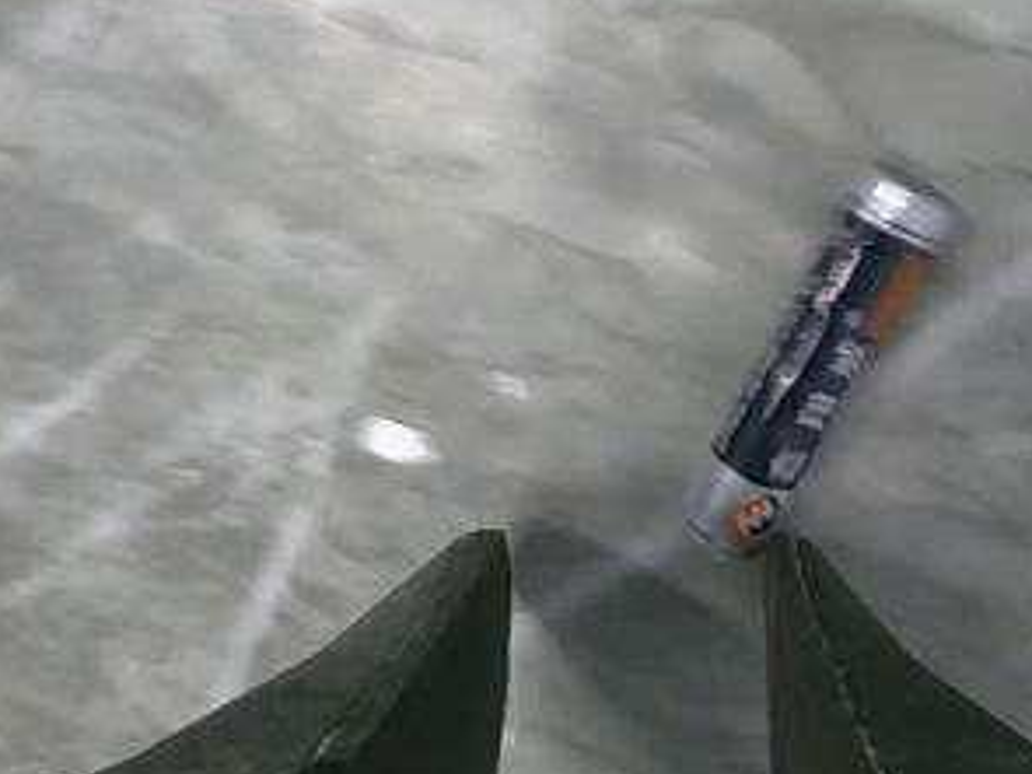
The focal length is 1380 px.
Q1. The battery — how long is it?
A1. 44 mm

